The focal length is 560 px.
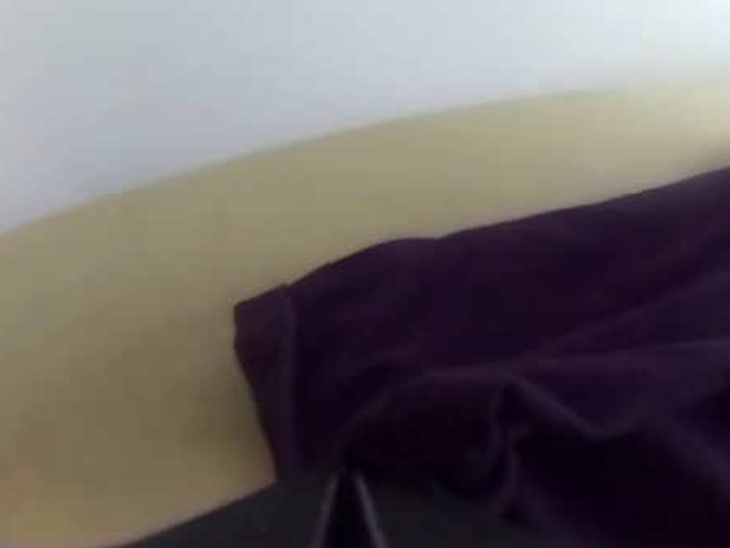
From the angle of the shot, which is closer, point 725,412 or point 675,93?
point 725,412

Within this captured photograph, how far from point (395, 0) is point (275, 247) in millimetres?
262

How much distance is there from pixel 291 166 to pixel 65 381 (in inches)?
7.18

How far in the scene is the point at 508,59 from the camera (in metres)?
0.484

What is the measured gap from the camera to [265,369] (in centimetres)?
21.4

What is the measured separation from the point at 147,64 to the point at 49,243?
6.59 inches

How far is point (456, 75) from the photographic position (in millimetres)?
480

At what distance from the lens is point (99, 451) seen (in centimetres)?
20.0

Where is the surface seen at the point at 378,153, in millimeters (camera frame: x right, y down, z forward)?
(8, -74, 339)

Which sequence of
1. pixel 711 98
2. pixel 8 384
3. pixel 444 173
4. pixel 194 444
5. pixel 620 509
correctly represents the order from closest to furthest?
pixel 620 509, pixel 194 444, pixel 8 384, pixel 444 173, pixel 711 98

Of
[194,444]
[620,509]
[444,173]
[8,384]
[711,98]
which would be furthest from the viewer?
[711,98]

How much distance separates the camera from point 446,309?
233 mm

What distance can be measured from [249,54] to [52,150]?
18.0 cm

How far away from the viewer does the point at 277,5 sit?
395 millimetres

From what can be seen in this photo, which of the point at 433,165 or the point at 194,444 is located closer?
the point at 194,444

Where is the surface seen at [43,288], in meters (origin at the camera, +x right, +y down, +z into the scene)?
(-0.181, 0.005, 0.279)

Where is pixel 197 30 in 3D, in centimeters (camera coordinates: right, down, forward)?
(-12.5, -18.9, 38.8)

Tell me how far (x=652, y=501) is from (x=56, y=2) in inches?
18.22

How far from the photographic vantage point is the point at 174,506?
18.2 centimetres

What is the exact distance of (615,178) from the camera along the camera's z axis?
0.306 meters

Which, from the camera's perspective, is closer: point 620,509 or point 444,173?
point 620,509

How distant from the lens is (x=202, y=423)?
20.8 centimetres

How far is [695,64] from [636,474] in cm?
57.3
